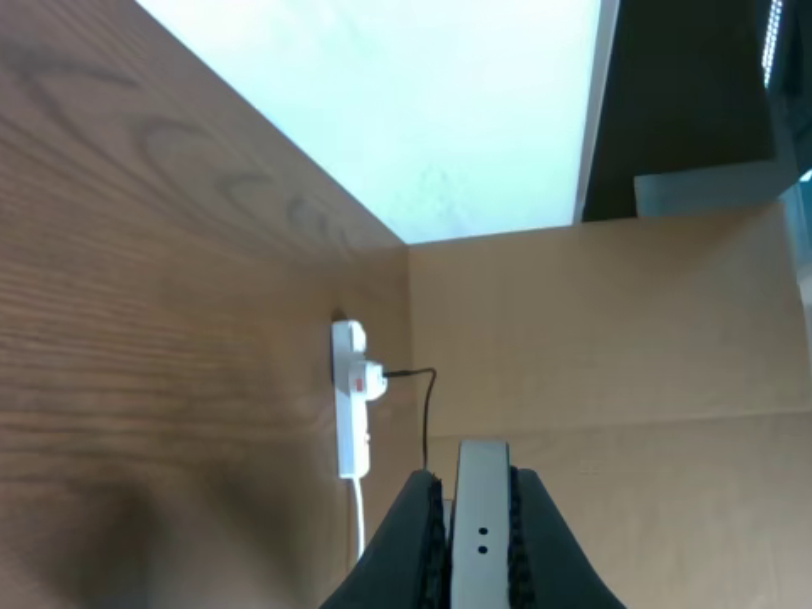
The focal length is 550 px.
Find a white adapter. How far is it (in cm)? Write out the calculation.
Location: (361, 383)
Edges: (357, 321), (365, 473)
Apparent span = √((365 - 357)² + (473 - 321)²) = 152 px
Physical span ≈ 20.5 cm
Depth = focal length · physical span / apparent span = 550 · 20.5 / 152 = 74.2 cm
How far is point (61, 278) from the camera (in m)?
0.324
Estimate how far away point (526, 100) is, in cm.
59.9
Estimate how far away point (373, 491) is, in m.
0.830
